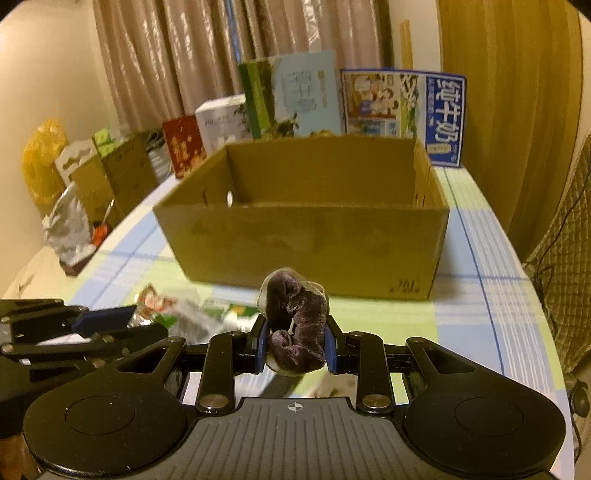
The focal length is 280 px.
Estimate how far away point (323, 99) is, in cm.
50.5
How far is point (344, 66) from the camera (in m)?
1.186
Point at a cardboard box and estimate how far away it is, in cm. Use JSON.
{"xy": [351, 212], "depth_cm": 24.6}
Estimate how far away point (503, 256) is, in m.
0.330
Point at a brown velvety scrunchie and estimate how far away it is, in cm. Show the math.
Pixel: (288, 299)
Edges: (287, 268), (303, 373)
Span in the image = √((303 − 287)² + (373 − 268)²) = 106 px
Actual span ≈ 5.1 cm
Depth = focal length × actual span / span in the image = 280 × 5.1 / 106 = 13.5 cm
